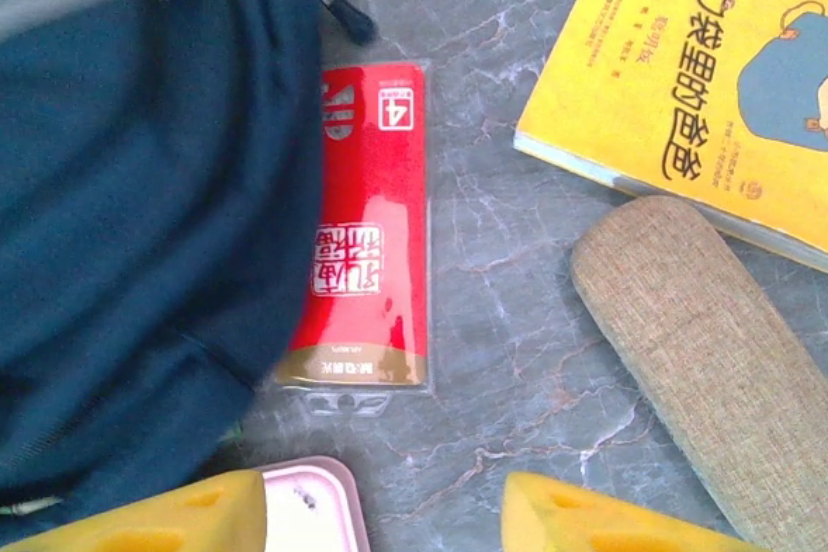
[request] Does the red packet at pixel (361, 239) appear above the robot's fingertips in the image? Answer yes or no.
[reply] Yes.
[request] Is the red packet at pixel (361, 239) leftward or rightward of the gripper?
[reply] Should be left.
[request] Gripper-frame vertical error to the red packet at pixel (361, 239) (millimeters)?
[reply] Go 24 millimeters down.
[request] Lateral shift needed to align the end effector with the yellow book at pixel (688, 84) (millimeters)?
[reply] Maybe 137 millimeters right.
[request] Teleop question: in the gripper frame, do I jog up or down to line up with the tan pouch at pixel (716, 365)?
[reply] You'd move down.
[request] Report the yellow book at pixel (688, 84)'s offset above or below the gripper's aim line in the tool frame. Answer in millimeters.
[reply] Move 48 millimeters up.
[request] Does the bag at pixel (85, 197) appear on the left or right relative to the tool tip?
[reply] Looks like left.
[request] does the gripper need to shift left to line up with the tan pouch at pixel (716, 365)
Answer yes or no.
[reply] no
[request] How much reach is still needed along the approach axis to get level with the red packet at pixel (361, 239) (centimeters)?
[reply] About 18.8 centimeters along the axis.
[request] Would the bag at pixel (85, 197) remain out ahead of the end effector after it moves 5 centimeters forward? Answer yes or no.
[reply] yes
